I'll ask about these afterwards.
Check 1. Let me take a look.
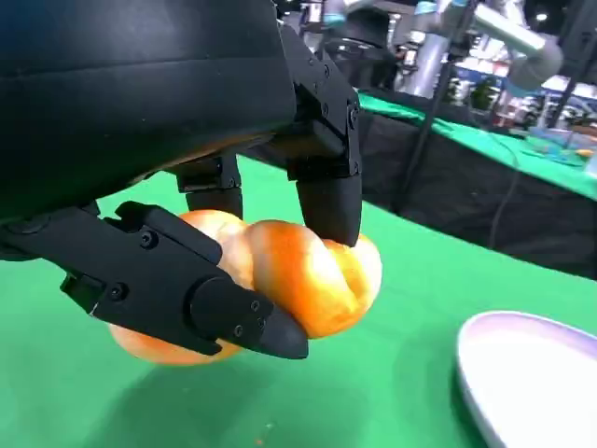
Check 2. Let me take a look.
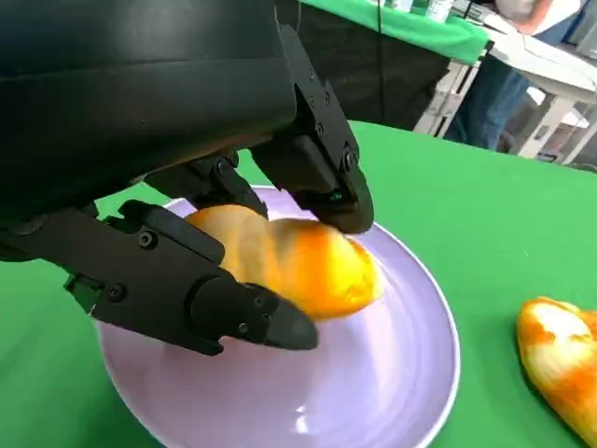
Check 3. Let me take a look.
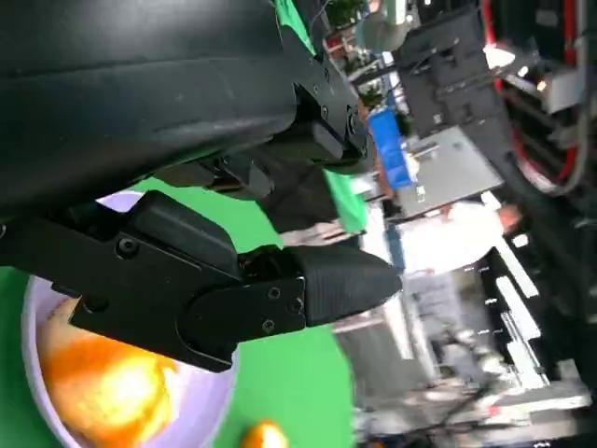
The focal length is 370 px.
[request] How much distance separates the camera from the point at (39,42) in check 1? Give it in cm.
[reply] Approximately 5.2 centimetres
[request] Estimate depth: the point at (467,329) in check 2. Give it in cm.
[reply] Approximately 25.2 centimetres
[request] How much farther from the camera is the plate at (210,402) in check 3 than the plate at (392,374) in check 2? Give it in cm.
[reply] 9.7 centimetres
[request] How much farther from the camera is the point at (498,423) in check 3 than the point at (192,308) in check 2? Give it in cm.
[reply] 227.3 centimetres
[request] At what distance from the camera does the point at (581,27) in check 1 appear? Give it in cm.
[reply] Approximately 202.9 centimetres
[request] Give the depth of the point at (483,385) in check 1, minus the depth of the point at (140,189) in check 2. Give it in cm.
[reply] -4.0 centimetres
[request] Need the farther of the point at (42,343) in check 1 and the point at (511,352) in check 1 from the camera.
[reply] The point at (511,352) in check 1
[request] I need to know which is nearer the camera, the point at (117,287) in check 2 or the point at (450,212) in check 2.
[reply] The point at (117,287) in check 2
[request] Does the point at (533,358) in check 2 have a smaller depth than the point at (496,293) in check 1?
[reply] Yes
